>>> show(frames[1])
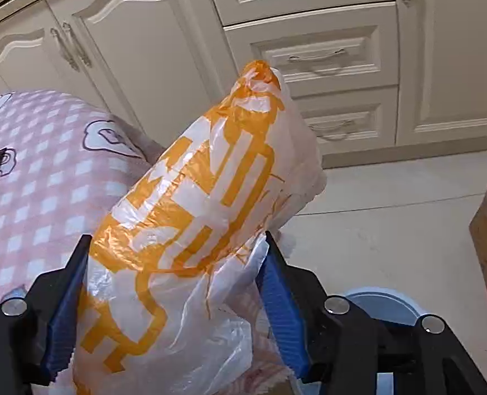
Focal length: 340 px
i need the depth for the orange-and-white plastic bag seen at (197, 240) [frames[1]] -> About 10.0cm from the camera.
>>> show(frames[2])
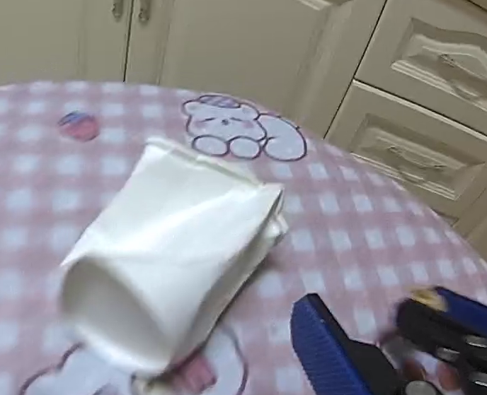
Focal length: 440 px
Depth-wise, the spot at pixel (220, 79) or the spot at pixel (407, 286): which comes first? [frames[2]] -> the spot at pixel (407, 286)
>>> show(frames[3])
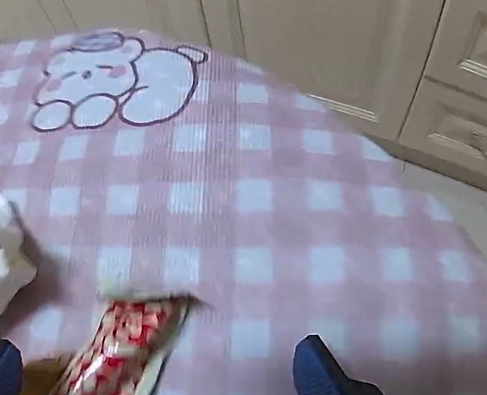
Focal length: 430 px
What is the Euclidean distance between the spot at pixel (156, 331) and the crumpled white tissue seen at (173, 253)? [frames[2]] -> Around 2.8cm.
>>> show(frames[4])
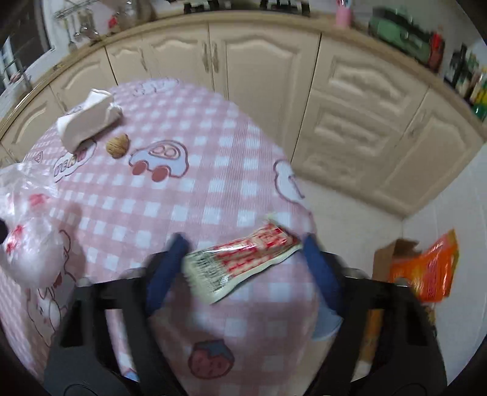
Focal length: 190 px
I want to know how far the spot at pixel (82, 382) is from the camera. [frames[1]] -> Close to 9.0cm.
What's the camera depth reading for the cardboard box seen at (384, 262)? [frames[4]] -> Roughly 62.1cm.
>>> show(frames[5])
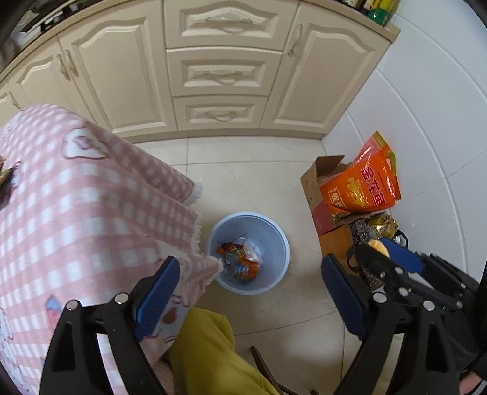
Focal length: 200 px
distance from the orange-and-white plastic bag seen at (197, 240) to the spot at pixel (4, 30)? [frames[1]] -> It's about 99.3cm.
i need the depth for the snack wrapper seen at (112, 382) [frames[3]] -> Close to 11.7cm.
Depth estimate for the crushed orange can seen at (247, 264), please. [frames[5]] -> About 72.9cm from the camera.
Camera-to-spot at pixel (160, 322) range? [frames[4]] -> The depth is 8.4cm.
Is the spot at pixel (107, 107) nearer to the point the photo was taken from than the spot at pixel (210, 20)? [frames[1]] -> no
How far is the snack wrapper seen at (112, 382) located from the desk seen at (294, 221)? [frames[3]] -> They're about 7.9cm apart.
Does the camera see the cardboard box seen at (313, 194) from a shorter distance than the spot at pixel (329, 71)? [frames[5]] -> no
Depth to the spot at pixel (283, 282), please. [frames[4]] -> Somewhere near 10.1cm.
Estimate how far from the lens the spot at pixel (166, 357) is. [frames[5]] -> Maybe 24.5cm.
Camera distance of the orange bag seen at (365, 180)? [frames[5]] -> It's roughly 65.9cm from the lens.
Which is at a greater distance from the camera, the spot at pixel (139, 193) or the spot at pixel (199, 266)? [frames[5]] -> The spot at pixel (199, 266), it's more distant.
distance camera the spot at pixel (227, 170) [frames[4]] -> 14.6cm from the camera.
